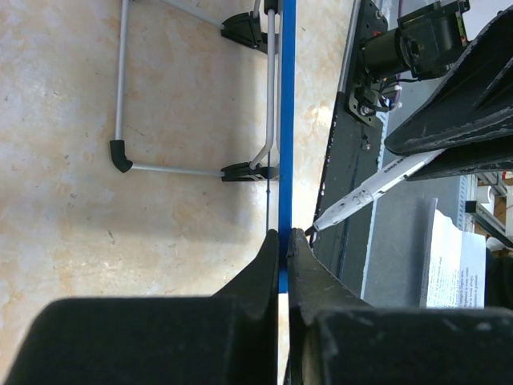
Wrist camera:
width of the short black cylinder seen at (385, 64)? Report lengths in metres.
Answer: ~0.055 m
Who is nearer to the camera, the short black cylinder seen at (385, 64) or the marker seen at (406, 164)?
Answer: The marker
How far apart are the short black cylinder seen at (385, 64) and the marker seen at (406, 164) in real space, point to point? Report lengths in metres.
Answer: ~0.383 m
